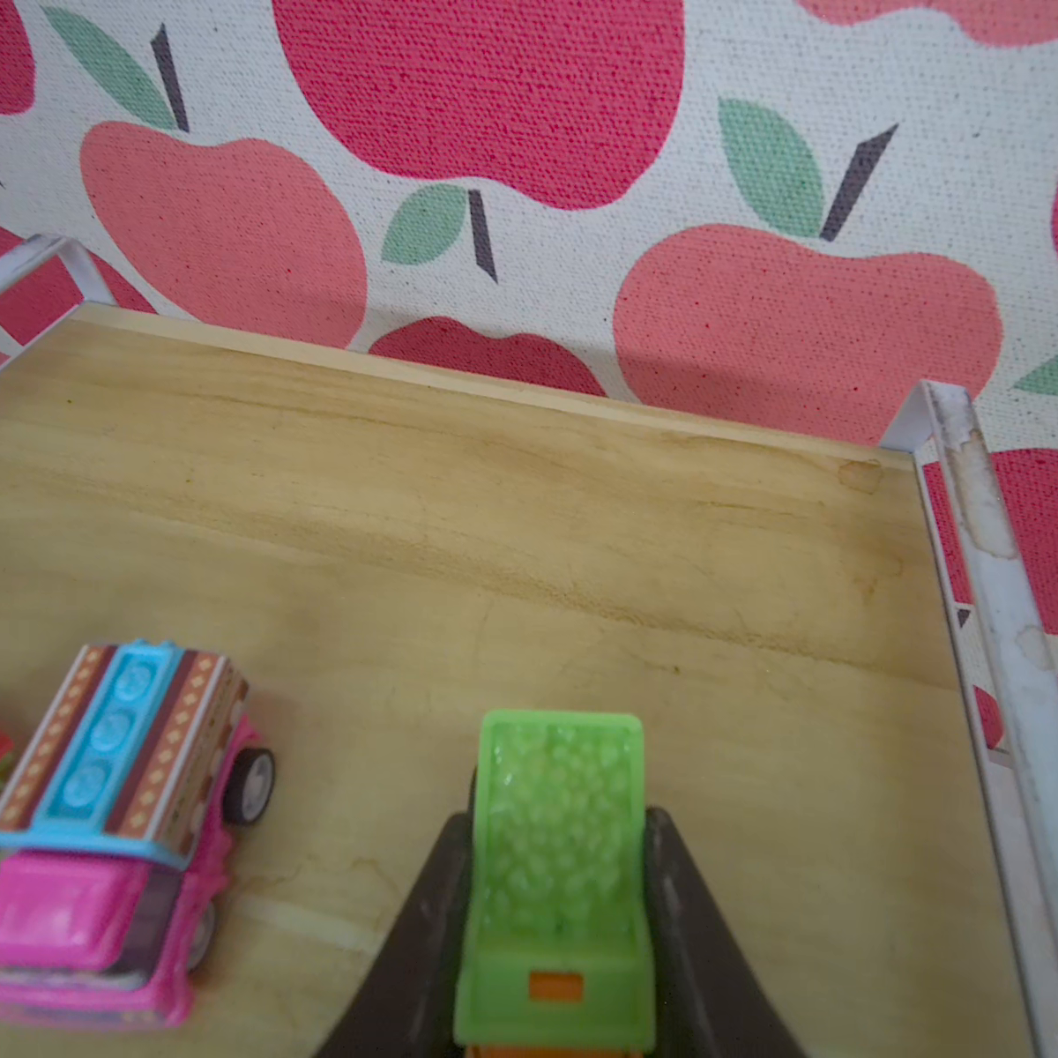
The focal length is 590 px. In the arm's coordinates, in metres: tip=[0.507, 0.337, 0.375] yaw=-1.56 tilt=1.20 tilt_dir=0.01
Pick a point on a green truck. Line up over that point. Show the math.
Green truck: pixel (555, 890)
Spot straight below the gripper: (552, 847)
Error right in the picture: about 0.001 m
Error up in the picture: about -0.008 m
Picture right, in the arm's axes = (cos(yaw), sin(yaw)) = (cos(-1.56), sin(-1.56)) = (0.011, -1.000)
Picture up, in the arm's axes = (-sin(yaw), cos(yaw)) = (1.000, 0.011)
Move = error right * picture right + error up * picture up = 0.001 * (0.011, -1.000) + (-0.008) * (1.000, 0.011) = (-0.008, -0.001) m
New position = tip + move = (0.507, 0.337) + (-0.008, -0.001) = (0.499, 0.336) m
Length of the move = sqrt((-0.008)^2 + (-0.001)^2) = 0.008 m
Lined up before moving (within 0.02 m)? 0.008 < 0.02, so yes
